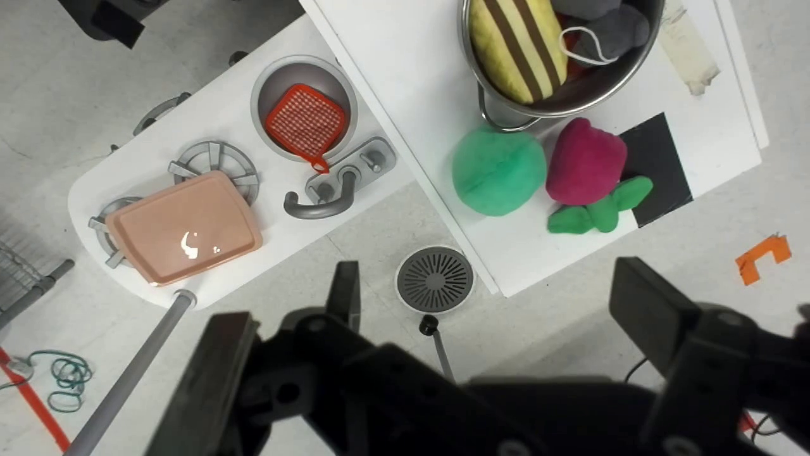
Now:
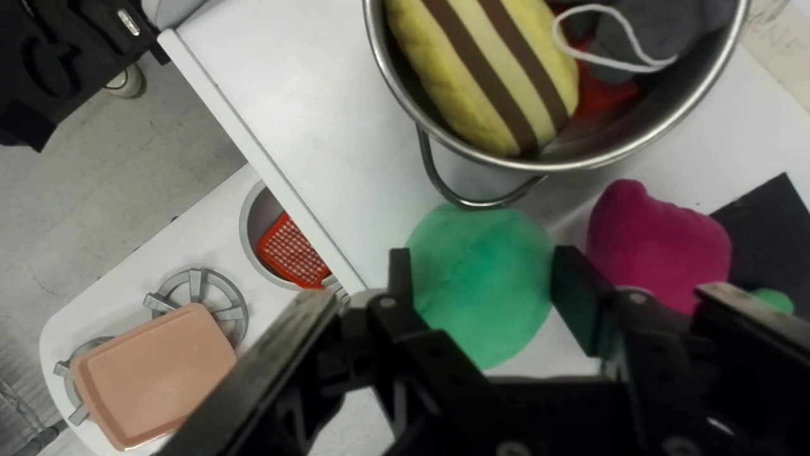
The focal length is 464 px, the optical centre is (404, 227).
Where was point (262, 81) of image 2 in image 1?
[369, 35]
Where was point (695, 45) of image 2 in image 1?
[627, 51]
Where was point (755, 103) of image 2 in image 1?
[656, 71]
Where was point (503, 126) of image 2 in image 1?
[527, 90]
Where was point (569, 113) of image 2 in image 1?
[561, 84]
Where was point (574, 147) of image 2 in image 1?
[559, 100]
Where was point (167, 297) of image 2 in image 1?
[187, 165]
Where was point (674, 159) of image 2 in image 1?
[608, 101]
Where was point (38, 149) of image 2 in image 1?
[129, 45]
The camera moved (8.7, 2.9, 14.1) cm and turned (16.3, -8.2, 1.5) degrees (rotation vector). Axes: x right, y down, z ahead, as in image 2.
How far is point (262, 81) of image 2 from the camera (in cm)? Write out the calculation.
Match in image 1: (369, 35)
Lens distortion: small
Corrected for the turn = (369, 35) rotated by (-16.3, 8.2, -1.5) degrees = (433, 177)
Parallax in x = 433 - 262 = 171 px
Pixels from centre = 433 - 404 = 29 px
Depth = (focal length * move right - pixels from centre * move ahead) / parallax = (464 * 8.7 - 29 * 14.1) / 171 = (4036.8 - 408.9) / 171 = 3627.9 / 171 = 21.2 cm
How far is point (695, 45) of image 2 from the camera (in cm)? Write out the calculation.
Match in image 1: (627, 51)
Lens distortion: small
Corrected for the turn = (627, 51) rotated by (-16.3, 8.2, -1.5) degrees = (693, 176)
Parallax in y = 176 - 45 = 131 px
Pixels from centre = 176 - 227 = -51 px
Depth = (focal length * move down - pixels from centre * move ahead) / parallax = (464 * 2.9 - (-51) * 14.1) / 131 = (1345.6 - (-719.1)) / 131 = 2064.7 / 131 = 15.8 cm
